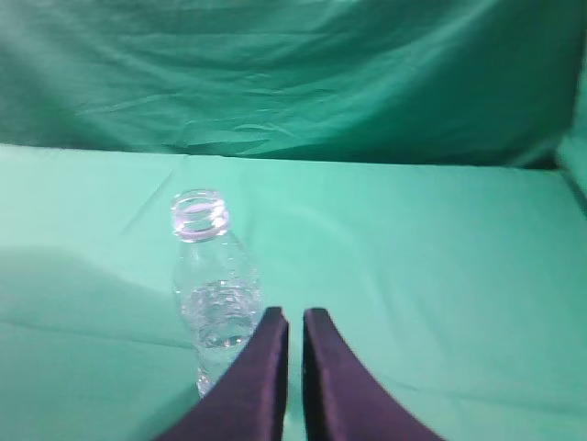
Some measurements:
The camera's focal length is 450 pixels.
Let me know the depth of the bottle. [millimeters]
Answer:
258
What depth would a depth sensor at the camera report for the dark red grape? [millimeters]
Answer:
Not visible.
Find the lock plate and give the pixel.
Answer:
Not visible.
